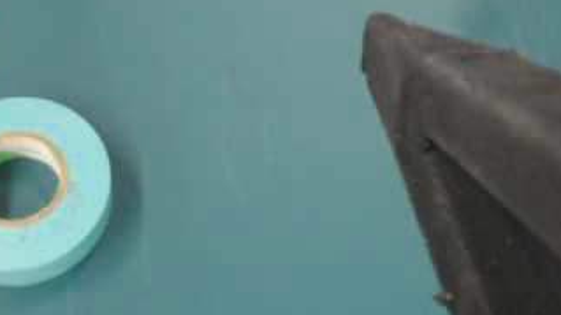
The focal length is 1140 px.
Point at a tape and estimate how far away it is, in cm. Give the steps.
Position in the image: (29, 250)
Edges: (4, 284), (55, 105)
Size in pixels = sqrt((55 - 4)^2 + (284 - 105)^2) = 186 px
True size: about 5.3 cm
Distance = focal length * true size / size in pixels = 1140 * 5.3 / 186 = 32.5 cm
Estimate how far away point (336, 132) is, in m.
0.34
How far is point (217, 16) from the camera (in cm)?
36.7
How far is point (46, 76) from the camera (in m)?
0.35
